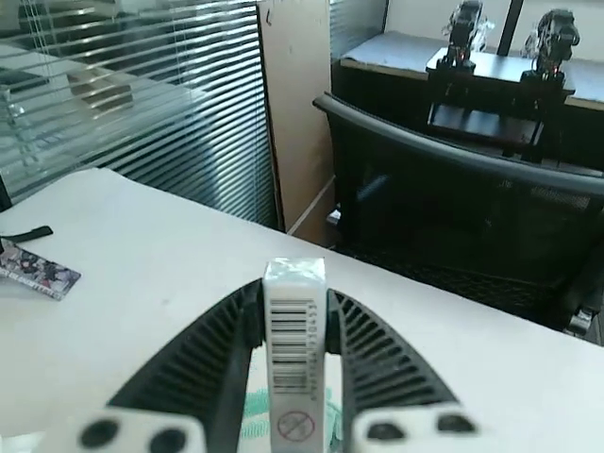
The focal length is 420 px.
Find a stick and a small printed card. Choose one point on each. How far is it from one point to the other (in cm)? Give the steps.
Stick: pixel (294, 350), depth: about 12.8 cm
Small printed card: pixel (38, 269), depth: about 55.8 cm
Gap in the image plane: about 35.3 cm
Depth gap = 55.8 - 12.8 = 43.0 cm
Distance = sqrt(gap in the image plane^2 + depth gap^2) = sqrt(35.3^2 + 43.0^2) = 55.6 cm
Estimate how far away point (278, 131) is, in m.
1.24
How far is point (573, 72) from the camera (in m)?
1.55
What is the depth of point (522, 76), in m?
1.12
